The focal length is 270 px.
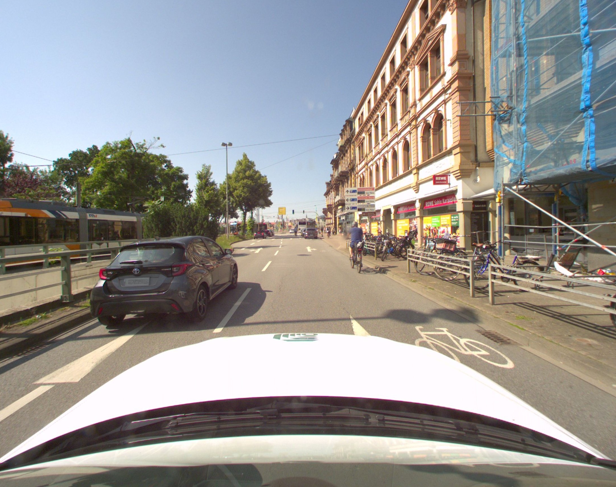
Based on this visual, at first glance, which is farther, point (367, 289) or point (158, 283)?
point (367, 289)

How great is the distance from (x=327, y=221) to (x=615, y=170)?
65176 millimetres

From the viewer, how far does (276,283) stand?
7345mm

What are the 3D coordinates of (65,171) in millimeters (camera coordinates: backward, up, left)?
(-57591, 16017, 54655)

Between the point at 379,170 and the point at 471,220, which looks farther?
the point at 379,170

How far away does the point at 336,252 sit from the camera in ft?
58.3

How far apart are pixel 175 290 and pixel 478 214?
47.0ft

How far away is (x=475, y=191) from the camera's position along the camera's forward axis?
44.4ft

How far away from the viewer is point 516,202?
1308 cm

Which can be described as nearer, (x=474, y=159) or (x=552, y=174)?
(x=552, y=174)

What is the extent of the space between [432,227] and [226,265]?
46.7 feet

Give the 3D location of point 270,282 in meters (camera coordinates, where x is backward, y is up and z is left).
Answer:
(-7.59, -1.05, 1.08)

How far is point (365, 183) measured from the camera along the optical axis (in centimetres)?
3068

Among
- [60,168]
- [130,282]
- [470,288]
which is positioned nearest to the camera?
[130,282]

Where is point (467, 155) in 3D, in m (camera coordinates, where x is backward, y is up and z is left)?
(-13.34, 4.12, -7.53)

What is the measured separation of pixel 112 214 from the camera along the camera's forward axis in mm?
18984

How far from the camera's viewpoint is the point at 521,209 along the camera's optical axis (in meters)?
13.2

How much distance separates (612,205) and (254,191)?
4016 cm

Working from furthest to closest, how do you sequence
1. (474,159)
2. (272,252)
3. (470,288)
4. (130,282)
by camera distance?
(272,252) → (474,159) → (470,288) → (130,282)

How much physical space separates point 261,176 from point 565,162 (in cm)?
3974

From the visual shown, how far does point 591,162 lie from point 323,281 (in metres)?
6.35

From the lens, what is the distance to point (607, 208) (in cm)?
755

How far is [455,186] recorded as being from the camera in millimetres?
13897
